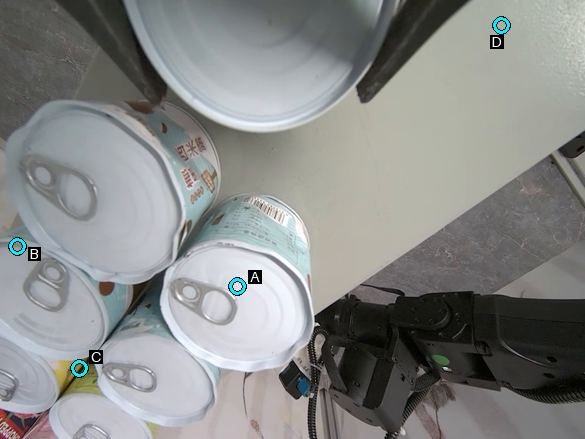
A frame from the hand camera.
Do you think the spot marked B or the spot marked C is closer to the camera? spot marked B
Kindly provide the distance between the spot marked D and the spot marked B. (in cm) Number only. 24.6
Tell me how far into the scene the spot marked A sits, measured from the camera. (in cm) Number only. 11.0
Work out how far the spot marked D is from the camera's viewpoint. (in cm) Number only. 13.0
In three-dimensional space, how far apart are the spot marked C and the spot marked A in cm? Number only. 16.0
